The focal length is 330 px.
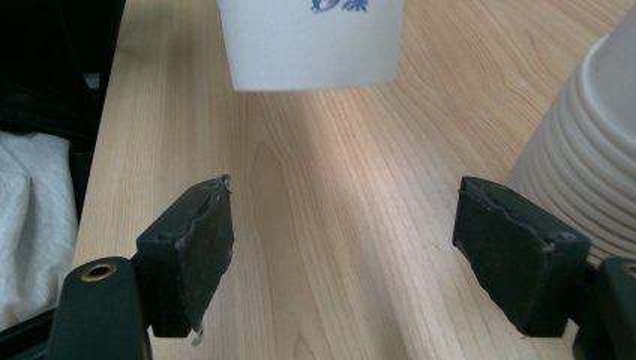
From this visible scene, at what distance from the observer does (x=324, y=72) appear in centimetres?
8.1

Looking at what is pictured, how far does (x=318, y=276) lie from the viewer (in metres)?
0.171

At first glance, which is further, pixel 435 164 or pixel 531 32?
pixel 531 32

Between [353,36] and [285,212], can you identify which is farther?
[285,212]

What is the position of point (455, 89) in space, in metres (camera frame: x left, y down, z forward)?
(-0.099, -0.065, 0.233)

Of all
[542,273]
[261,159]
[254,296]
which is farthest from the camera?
[261,159]

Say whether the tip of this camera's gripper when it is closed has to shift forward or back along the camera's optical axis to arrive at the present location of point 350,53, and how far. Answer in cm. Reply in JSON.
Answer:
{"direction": "back", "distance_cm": 3.4}

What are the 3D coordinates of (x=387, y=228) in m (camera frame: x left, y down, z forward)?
(-0.039, 0.027, 0.181)

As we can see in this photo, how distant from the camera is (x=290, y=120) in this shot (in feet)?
0.776

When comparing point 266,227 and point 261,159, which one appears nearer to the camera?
point 266,227

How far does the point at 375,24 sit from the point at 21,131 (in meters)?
0.335

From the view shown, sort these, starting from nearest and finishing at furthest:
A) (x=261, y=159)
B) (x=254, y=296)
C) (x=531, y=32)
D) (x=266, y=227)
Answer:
(x=254, y=296) → (x=266, y=227) → (x=261, y=159) → (x=531, y=32)

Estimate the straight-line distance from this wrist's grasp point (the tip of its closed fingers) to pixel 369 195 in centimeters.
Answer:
8.5

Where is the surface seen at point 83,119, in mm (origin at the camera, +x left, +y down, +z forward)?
(219, -57, 303)

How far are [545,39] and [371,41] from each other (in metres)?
0.247

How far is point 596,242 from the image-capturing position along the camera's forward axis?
114 mm

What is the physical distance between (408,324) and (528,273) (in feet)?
0.319

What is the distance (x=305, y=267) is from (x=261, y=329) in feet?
0.121

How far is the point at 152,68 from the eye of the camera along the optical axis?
0.296m

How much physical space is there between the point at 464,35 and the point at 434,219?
17.3 cm

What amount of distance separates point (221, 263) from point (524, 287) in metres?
0.074

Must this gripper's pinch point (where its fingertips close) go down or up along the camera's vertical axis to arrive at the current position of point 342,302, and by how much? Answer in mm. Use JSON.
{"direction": "down", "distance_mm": 55}

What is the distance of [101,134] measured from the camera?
0.256 meters

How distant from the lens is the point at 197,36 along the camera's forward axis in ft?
1.031

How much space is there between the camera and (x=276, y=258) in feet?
0.590

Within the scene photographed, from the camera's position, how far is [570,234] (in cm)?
6.5

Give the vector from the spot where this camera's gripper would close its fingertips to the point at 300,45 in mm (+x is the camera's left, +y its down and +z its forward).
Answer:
(13, -39, -34)
